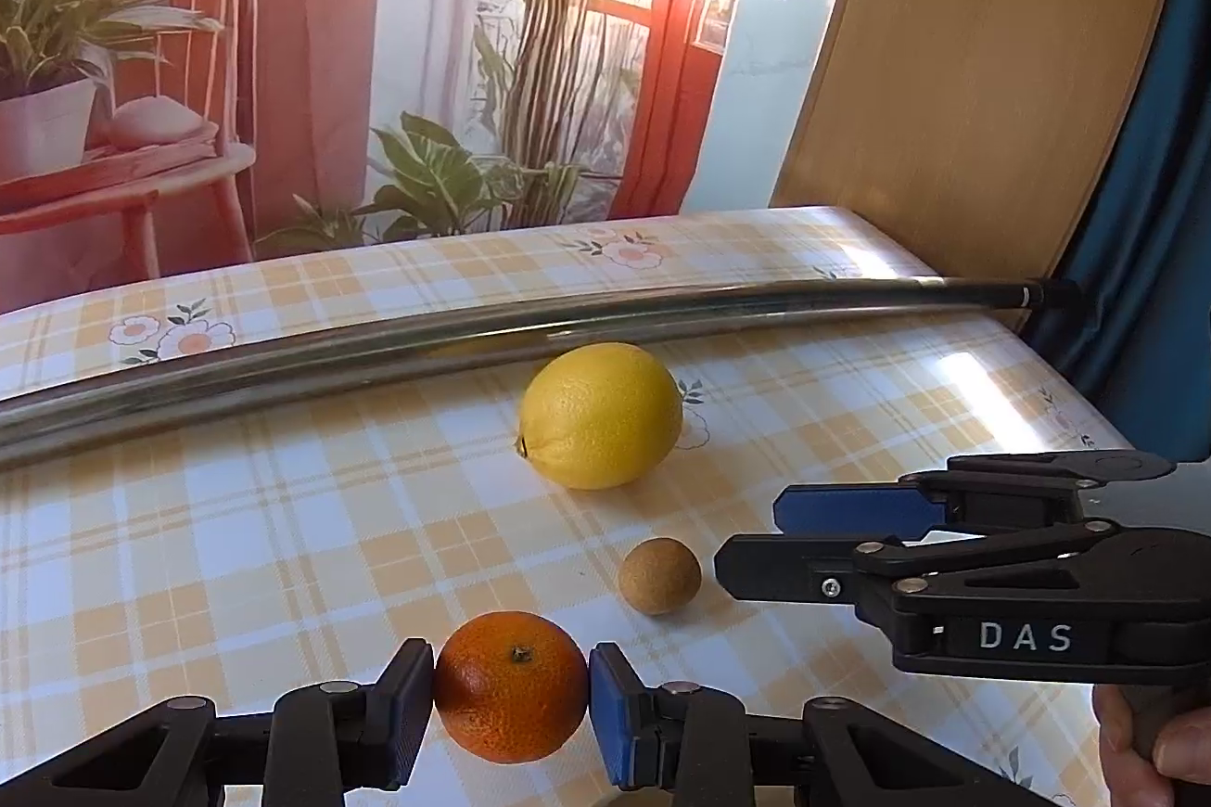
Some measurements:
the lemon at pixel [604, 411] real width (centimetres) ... 6
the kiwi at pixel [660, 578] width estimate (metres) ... 0.03
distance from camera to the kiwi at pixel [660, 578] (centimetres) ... 22
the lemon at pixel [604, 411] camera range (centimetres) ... 24
